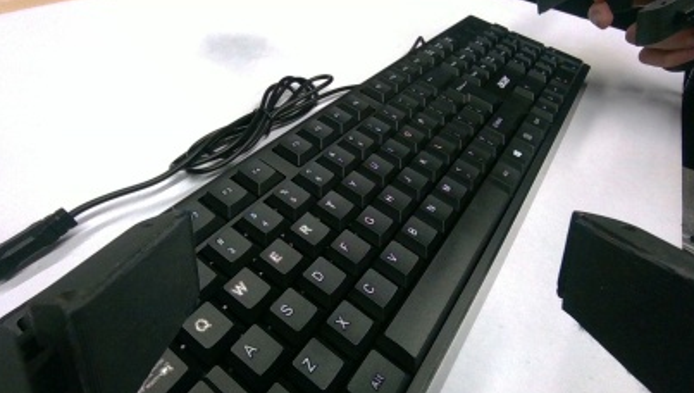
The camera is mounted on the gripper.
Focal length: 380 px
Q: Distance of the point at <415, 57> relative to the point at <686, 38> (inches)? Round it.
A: 8 in.
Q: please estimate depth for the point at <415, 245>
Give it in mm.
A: 171 mm.
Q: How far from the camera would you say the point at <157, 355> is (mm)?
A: 75 mm.
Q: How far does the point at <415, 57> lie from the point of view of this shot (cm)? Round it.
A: 29 cm.
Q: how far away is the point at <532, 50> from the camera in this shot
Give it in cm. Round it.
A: 35 cm.
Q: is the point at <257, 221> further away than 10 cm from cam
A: Yes.
